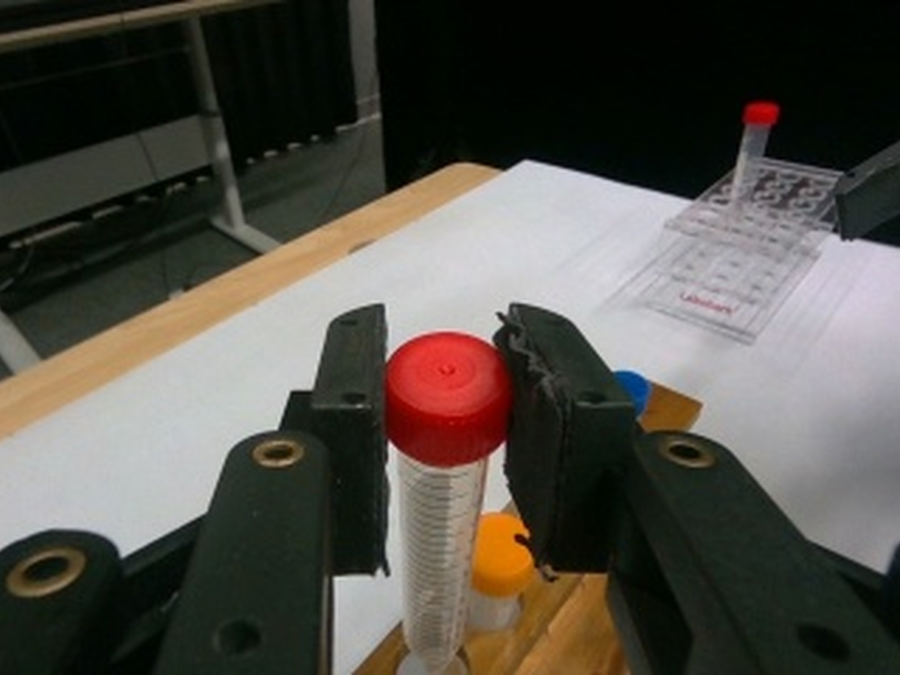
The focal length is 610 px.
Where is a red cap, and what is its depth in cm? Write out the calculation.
Pixel: (448, 397)
Endpoints: (448, 333), (448, 465)
Size in the image = 465 − 333 = 132 px
Physical size ≈ 2.0 cm
Depth = focal length × physical size / size in the image = 610 × 2.0 / 132 = 9.2 cm
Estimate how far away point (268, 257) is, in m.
0.618
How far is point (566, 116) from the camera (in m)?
1.197
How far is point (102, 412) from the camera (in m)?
0.413
